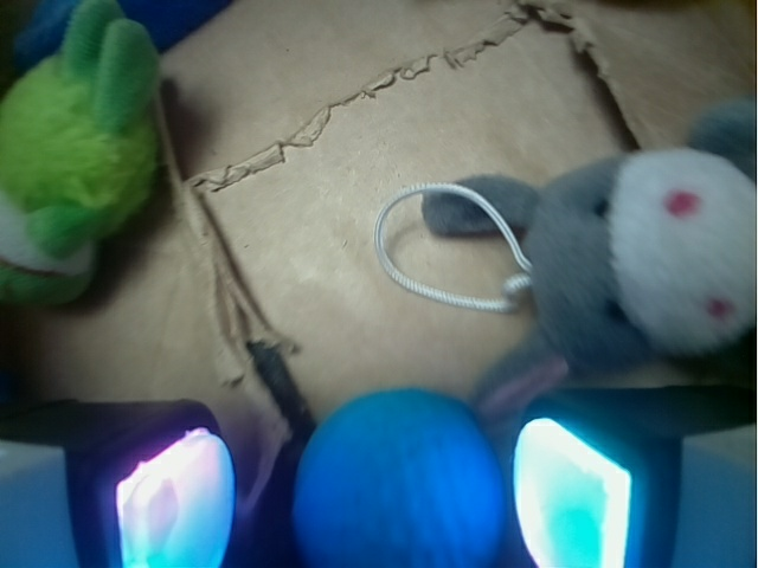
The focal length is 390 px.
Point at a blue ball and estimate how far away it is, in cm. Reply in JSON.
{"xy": [398, 479], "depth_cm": 6.3}
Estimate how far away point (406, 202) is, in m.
0.099
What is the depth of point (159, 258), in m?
0.106
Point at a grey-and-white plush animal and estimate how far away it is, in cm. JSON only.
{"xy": [644, 266], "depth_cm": 5.5}
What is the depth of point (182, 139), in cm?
10.9
